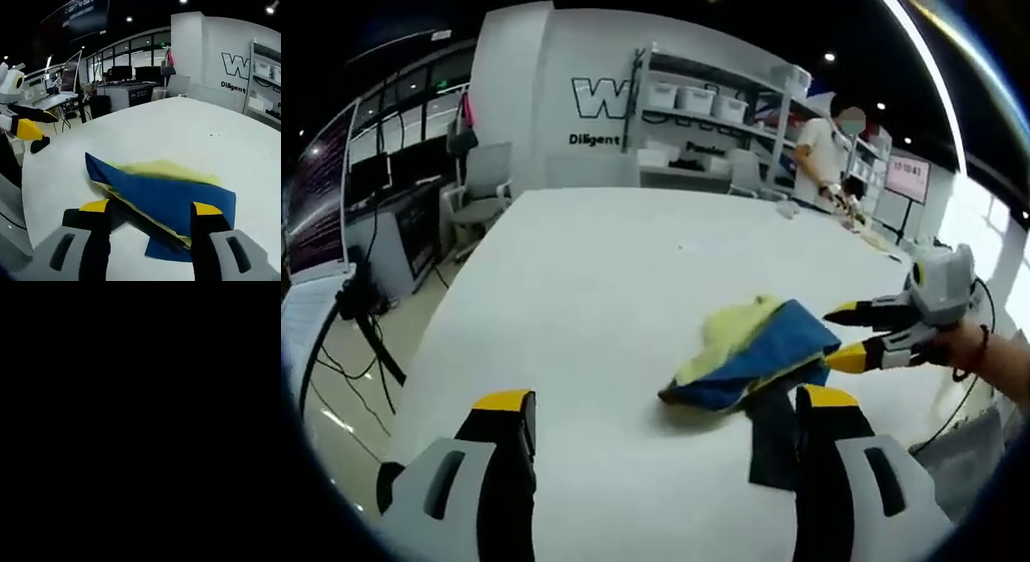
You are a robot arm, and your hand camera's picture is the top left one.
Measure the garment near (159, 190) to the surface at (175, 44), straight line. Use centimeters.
about 282.6 cm

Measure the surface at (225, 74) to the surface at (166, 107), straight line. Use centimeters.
about 215.1 cm

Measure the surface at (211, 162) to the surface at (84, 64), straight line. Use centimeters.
about 700.9 cm

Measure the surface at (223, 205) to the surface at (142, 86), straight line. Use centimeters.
about 228.8 cm

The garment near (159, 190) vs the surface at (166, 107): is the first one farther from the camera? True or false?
false

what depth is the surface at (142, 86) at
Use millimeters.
about 2145 mm

